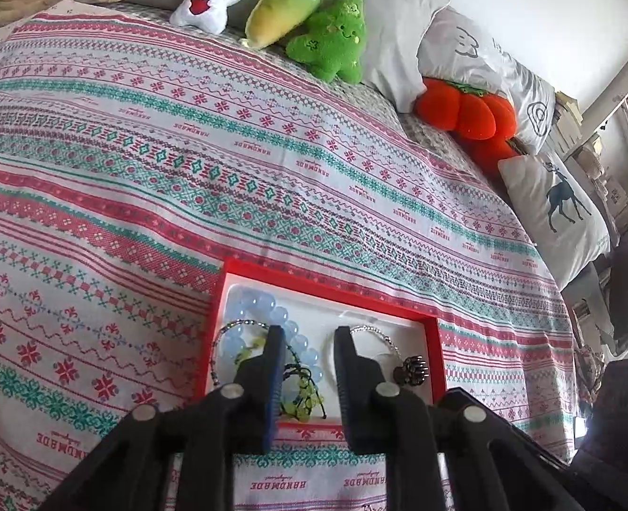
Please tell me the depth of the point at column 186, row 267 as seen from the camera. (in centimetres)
20.1
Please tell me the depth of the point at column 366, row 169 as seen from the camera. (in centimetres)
36.1
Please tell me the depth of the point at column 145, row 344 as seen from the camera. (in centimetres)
15.5
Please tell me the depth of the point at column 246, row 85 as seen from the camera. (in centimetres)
31.0
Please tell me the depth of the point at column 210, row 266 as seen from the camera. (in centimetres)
21.1
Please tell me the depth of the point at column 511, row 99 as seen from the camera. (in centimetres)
69.2
